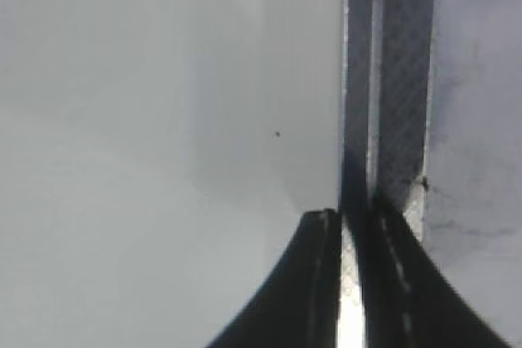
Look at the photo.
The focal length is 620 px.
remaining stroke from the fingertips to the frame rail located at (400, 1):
22 mm
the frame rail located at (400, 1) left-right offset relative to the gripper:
right: 9 mm
